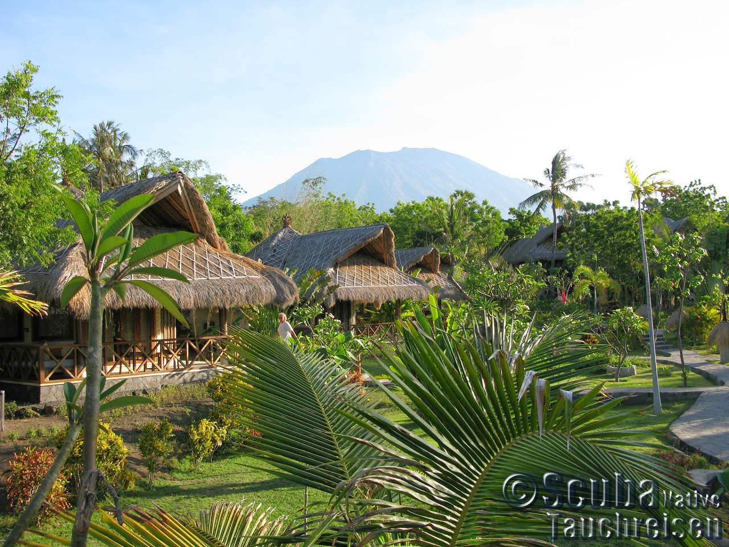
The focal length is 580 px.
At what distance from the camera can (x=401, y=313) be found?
64.2ft

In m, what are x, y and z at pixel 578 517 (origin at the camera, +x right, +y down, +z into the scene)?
(0.44, 0.50, 1.20)

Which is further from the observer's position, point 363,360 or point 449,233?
point 449,233

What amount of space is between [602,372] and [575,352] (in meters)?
12.3

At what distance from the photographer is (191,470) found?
23.0 ft

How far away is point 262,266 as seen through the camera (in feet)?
41.5

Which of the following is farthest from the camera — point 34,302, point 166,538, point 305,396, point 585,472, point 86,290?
point 86,290

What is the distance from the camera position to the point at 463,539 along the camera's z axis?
116 centimetres

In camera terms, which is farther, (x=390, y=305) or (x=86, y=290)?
(x=390, y=305)

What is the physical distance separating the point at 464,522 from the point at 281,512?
456 cm

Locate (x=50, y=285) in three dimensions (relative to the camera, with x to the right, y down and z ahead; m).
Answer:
(-4.83, 0.18, 8.97)

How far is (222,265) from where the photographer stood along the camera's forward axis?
38.8 feet

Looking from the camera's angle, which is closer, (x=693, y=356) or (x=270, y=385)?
(x=270, y=385)

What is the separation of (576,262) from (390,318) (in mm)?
7334

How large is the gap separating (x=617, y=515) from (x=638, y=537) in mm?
61

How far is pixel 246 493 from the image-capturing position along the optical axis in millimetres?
6012

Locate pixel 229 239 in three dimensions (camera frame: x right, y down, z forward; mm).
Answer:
(-5499, -1378, 23688)

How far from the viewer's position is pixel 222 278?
1140 cm

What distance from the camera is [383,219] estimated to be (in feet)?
125

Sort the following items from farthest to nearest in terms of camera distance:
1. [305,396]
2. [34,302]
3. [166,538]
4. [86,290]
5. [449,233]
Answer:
[449,233]
[86,290]
[34,302]
[305,396]
[166,538]

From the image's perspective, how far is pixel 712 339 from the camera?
1358cm

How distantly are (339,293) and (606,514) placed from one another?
1504 centimetres

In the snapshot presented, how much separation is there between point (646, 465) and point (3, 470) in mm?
6609
